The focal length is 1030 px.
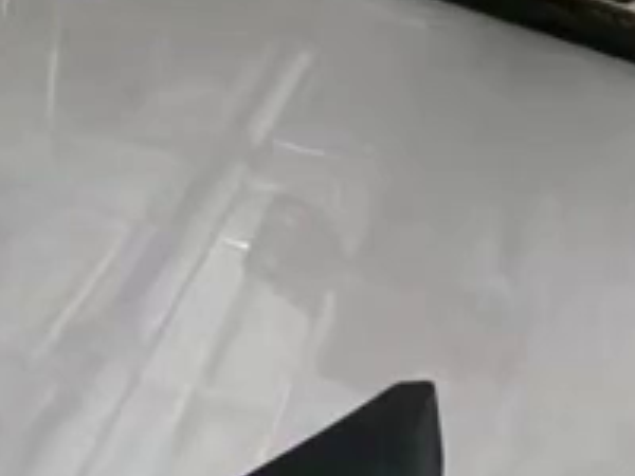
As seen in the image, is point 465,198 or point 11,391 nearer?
point 11,391

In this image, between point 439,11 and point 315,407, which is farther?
point 439,11

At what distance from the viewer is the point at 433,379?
1.211 feet

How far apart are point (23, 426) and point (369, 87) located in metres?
0.314

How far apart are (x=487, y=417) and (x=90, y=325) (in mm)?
133

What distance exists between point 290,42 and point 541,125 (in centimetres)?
14.9

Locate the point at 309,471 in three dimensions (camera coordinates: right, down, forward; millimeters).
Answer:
(0, 19, 86)

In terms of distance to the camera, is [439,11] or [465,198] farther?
[439,11]

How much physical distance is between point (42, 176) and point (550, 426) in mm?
215

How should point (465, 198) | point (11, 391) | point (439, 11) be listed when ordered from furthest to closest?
point (439, 11) → point (465, 198) → point (11, 391)

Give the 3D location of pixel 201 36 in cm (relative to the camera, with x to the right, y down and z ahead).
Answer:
(-5.7, -10.7, 58.1)

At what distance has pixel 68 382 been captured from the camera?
334mm

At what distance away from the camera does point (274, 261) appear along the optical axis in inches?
16.25

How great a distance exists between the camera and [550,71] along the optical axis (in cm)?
67.2

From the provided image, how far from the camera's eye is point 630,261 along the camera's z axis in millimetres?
475

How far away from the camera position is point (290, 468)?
0.087m

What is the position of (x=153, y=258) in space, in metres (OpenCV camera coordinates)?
(-0.056, 0.008, 0.396)

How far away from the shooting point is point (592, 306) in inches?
17.10

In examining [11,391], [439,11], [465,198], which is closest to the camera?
[11,391]

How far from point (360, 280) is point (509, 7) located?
1.258 ft

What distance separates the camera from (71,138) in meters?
0.457

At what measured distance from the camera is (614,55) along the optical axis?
2.404 ft

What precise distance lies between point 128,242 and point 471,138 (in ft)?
0.708
